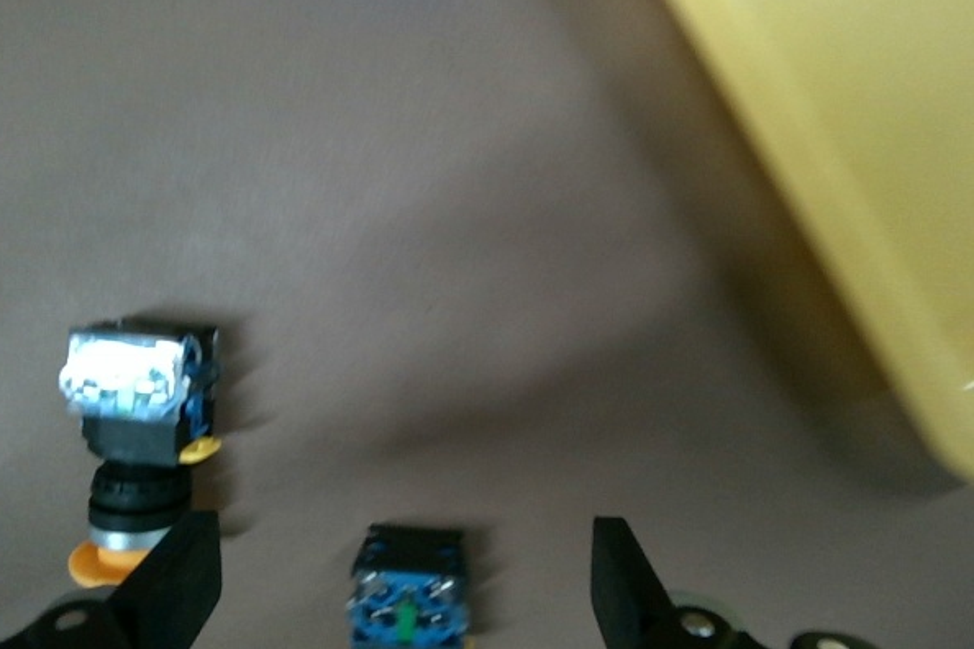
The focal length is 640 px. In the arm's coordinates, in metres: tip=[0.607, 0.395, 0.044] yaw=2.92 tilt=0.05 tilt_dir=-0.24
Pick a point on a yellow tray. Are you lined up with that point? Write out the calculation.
Yellow tray: at (827, 12)
Going straight down, the gripper lands at: (428, 456)
Gap right in the picture ≈ 0.123 m
Gap up in the picture ≈ 0.140 m
Picture right, in the arm's axes = (cos(yaw), sin(yaw)) = (cos(2.92), sin(2.92)) = (-0.976, 0.220)
Picture up, in the arm's axes = (-sin(yaw), cos(yaw)) = (-0.220, -0.976)
Move = gap right × picture right + gap up × picture up = 0.123 × (-0.976, 0.220) + 0.140 × (-0.220, -0.976) = (-0.151, -0.110) m
Goal = tip + move = (0.607, 0.395) + (-0.151, -0.110) = (0.456, 0.285) m
Length of the move = √((-0.151)² + (-0.110)²) = 0.187 m
Lined up (within 0.02 m)? 0.187 ≥ 0.02, so no
